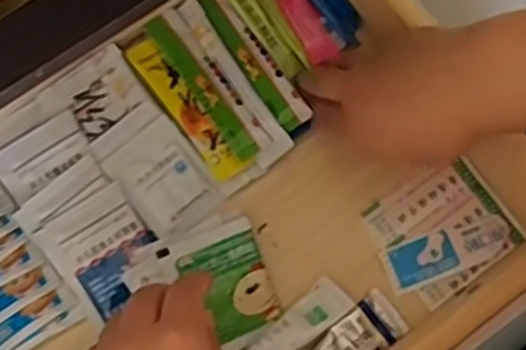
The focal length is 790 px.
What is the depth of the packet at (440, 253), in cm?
49.6
